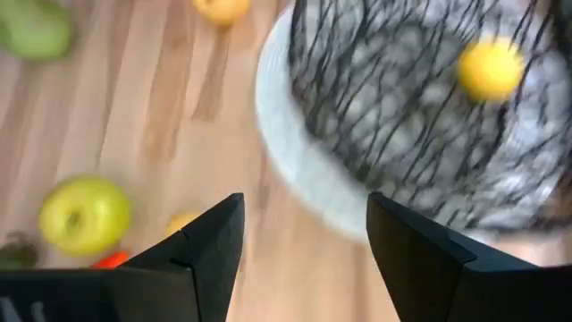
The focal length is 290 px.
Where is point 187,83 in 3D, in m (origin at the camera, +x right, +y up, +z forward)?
(-0.110, 0.089, 0.333)

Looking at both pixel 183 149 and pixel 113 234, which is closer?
pixel 113 234

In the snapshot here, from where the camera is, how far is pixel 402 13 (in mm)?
344

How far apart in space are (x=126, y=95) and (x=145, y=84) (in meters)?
0.024

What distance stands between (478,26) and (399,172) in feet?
0.670

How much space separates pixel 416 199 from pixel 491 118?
128 mm

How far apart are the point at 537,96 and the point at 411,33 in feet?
0.516

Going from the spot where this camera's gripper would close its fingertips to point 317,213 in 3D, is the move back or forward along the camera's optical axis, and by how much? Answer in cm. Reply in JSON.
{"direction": "forward", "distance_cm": 19.6}

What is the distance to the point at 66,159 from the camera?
313 mm

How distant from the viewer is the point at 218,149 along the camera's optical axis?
1.044ft

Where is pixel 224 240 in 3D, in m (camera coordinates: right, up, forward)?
(-0.016, -0.021, 0.079)

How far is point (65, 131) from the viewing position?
319 mm

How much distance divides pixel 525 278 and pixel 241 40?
0.350 metres

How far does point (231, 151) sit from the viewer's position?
0.318 m

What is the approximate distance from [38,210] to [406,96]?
16.35 inches

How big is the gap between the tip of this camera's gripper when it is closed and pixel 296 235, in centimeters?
20.1

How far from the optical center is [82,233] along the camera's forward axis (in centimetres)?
24.7

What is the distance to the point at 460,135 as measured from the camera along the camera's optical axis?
0.318m

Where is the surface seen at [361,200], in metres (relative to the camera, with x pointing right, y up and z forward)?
(0.082, -0.042, 0.307)

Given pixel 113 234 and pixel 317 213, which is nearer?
pixel 113 234

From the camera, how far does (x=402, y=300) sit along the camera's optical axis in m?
0.081

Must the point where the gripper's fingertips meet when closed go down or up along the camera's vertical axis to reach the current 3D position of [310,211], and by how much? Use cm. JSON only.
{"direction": "down", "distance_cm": 3.4}

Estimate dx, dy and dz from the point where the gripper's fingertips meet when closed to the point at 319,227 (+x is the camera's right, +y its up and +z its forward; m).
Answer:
(0.027, -0.050, 0.194)

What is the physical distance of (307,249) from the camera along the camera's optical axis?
29.9 cm
